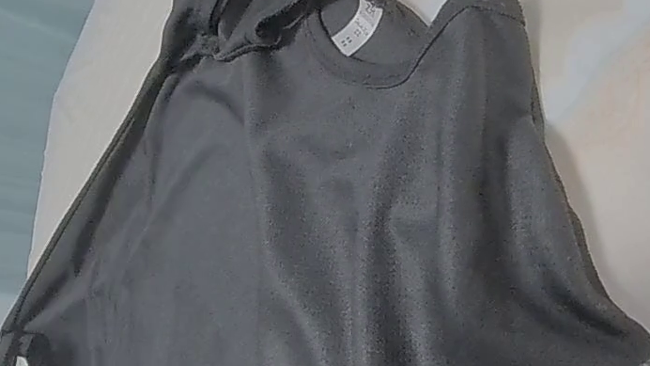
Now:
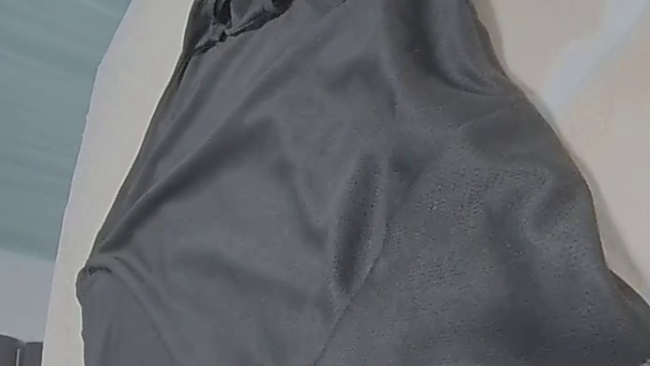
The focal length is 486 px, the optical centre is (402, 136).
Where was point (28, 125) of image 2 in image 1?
out of view
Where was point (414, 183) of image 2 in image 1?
out of view
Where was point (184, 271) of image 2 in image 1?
out of view
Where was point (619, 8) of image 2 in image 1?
out of view
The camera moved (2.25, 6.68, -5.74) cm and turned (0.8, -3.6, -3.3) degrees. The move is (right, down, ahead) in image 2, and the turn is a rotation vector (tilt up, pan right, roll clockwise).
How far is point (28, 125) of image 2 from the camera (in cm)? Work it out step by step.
Same point in image 1: out of view, so can't triangulate
Depth ≈ 168.9 cm
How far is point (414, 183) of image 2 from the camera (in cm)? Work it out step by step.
Same point in image 1: out of view, so can't triangulate
Depth ≈ 17.1 cm
